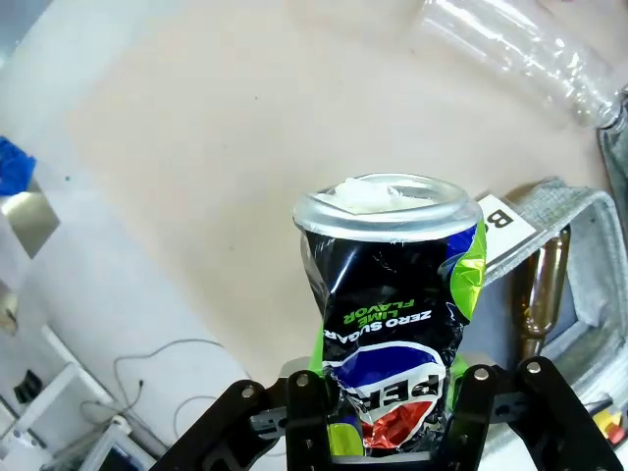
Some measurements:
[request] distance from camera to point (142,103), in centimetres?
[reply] 27 cm
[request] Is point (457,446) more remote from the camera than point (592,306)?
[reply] Nope
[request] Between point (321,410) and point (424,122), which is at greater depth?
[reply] Point (424,122)
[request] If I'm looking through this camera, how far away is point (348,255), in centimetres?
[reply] 10 cm
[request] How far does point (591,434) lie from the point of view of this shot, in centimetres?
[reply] 6 cm
